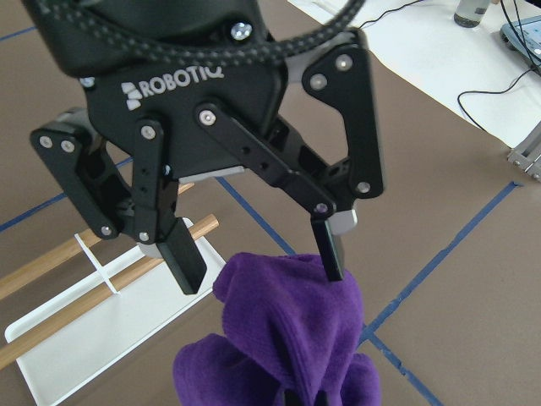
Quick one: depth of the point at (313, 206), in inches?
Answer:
6.5 in or so.
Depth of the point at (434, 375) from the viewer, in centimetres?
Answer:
Depth: 44.0 cm.
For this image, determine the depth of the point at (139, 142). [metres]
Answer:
0.153 m.
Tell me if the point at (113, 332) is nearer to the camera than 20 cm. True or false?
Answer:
false
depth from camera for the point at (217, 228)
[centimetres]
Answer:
Depth: 53.4 cm.
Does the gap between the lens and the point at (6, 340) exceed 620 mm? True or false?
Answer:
false
